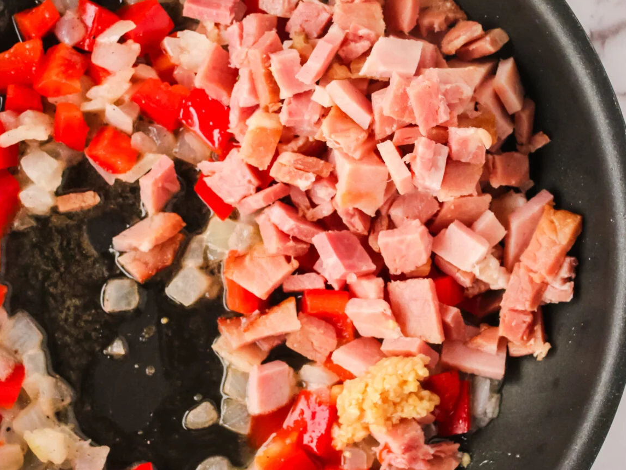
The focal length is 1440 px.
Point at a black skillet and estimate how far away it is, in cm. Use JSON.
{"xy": [68, 265], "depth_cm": 45.9}
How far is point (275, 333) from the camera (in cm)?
44.0
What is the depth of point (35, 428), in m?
0.449
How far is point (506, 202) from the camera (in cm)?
43.8
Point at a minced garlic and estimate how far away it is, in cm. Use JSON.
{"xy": [382, 399], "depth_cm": 41.5}
